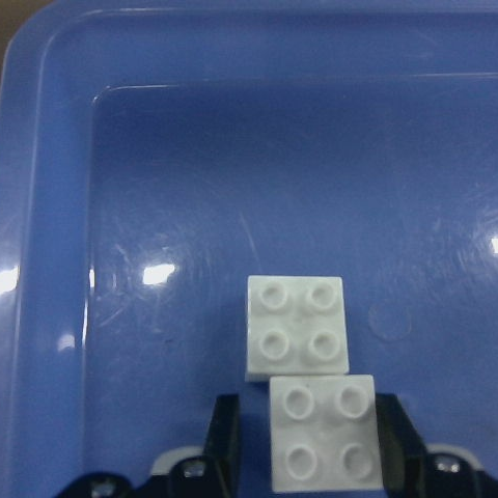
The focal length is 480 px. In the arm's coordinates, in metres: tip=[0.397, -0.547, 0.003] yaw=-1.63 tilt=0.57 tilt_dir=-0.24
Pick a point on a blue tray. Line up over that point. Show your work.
Blue tray: pixel (31, 208)
Spot straight below the gripper: (306, 422)
Error right in the image ≈ -0.092 m
Error up in the image ≈ 0.066 m
Image right, in the arm's axes = (cos(yaw), sin(yaw)) = (cos(-1.63), sin(-1.63)) = (-0.059, -0.998)
Image up, in the arm's axes = (-sin(yaw), cos(yaw)) = (0.998, -0.059)
Move = error right * image right + error up * image up = -0.092 * (-0.059, -0.998) + 0.066 * (0.998, -0.059) = (0.071, 0.088) m
Goal = tip + move = (0.397, -0.547) + (0.071, 0.088) = (0.468, -0.459) m
Length of the move = sqrt(0.071^2 + 0.088^2) = 0.113 m
Already lined up (within 0.02 m)? 0.113 >= 0.02, so no
